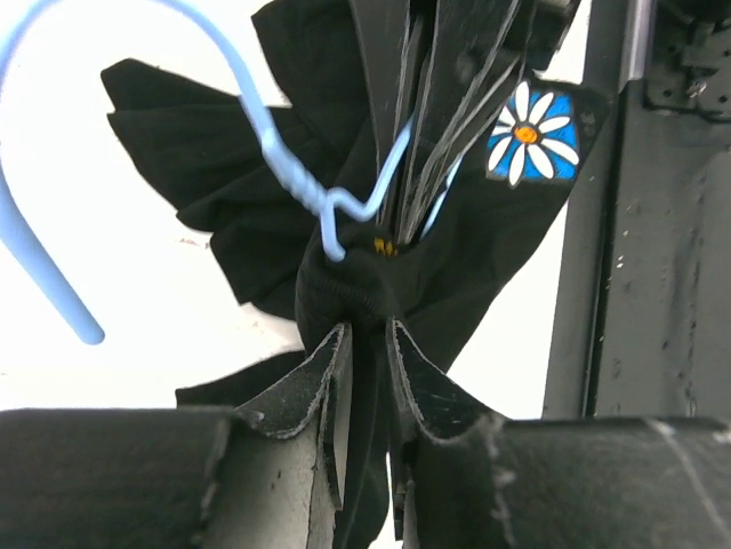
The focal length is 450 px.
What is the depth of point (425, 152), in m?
0.154
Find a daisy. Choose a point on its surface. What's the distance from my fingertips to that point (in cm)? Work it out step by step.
Where the fingertips would meet: pixel (366, 332), depth ≈ 14.9 cm
Daisy: pixel (533, 142), depth ≈ 34.0 cm
Forward = object depth - fingertip depth = 34.0 - 14.9 = 19.1 cm
Right of the fingertips ≈ 12.5 cm
Down from the fingertips ≈ -12.1 cm
Distance = √(forward² + right² + down²) = √(19.1² + 12.5² + (-12.1)²) = 25.8 cm
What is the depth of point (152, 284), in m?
0.379
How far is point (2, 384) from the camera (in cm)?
37.7
